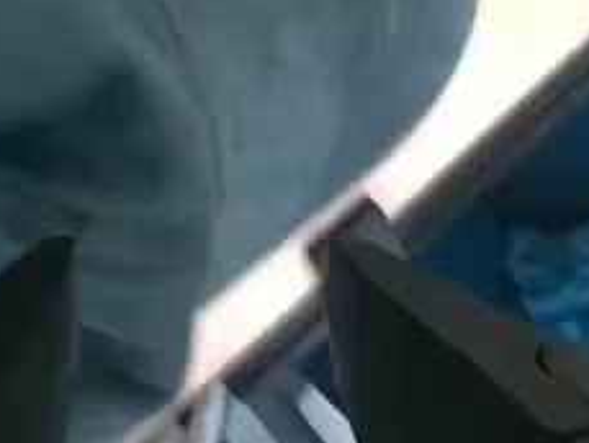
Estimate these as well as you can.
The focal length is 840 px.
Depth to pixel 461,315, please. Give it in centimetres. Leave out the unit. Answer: 8.5
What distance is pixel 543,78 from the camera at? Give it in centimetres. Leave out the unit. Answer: 29.2
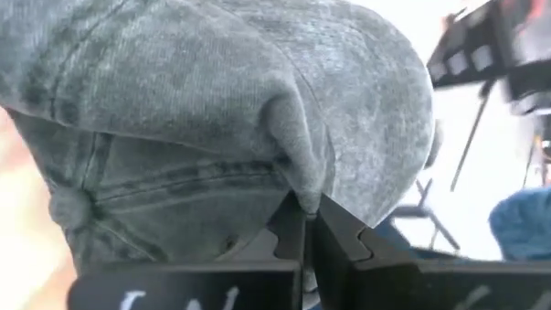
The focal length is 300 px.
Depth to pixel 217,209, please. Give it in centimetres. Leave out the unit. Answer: 10.4
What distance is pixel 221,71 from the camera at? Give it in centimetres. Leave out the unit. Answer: 8.8
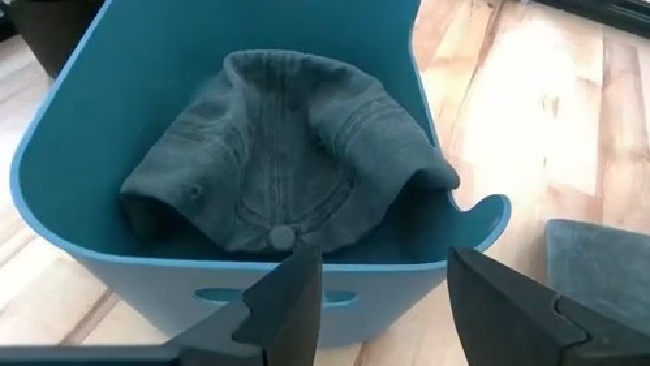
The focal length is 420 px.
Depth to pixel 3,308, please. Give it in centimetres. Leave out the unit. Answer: 23.8
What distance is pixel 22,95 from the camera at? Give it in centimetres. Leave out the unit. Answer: 34.9
